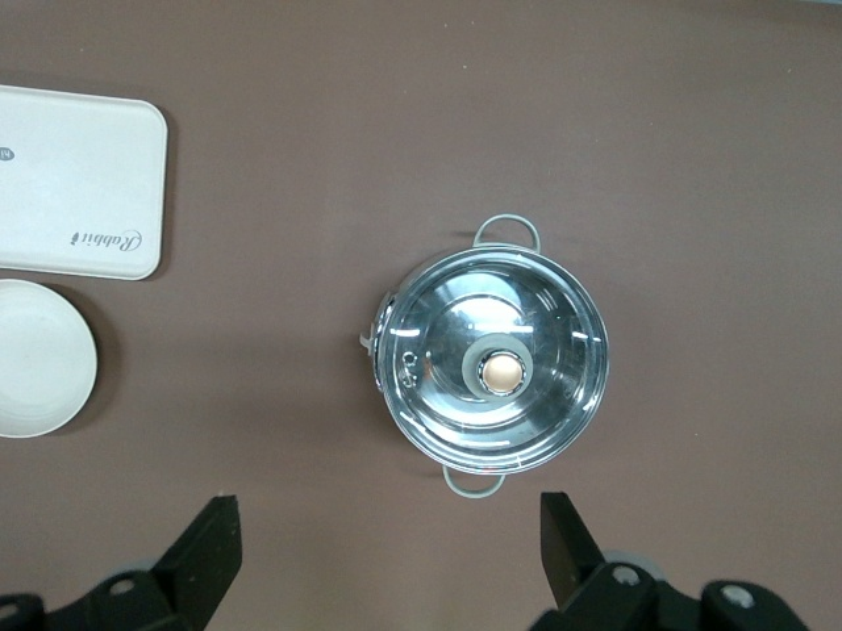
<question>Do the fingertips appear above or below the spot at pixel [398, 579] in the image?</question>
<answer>Above.</answer>
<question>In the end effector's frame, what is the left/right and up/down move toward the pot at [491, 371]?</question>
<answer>Right: 78 millimetres; down: 29 millimetres.</answer>
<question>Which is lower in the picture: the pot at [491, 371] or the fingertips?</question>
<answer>The fingertips.</answer>
